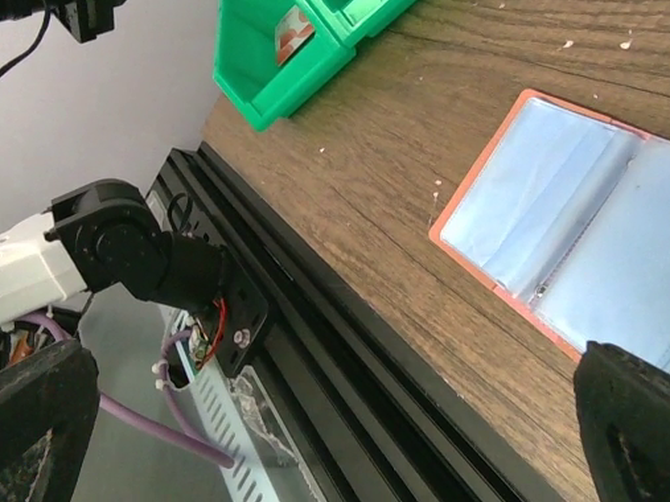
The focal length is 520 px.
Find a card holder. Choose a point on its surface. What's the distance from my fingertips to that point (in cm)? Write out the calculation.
Where the fingertips would meet: at (336, 373), depth ≈ 9.5 cm
Card holder: at (592, 221), depth ≈ 23.6 cm
Ahead = object depth - fingertip depth = 23.6 - 9.5 = 14.1 cm
Right of the fingertips ≈ 12.0 cm
Down from the fingertips ≈ -1.9 cm
Straight-line distance = sqrt(ahead^2 + right^2 + down^2) = sqrt(14.1^2 + 12.0^2 + (-1.9)^2) = 18.6 cm
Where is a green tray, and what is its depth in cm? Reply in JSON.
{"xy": [358, 8], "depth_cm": 39.7}
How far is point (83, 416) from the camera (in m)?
0.091
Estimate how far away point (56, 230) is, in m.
0.367
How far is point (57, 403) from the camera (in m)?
0.083
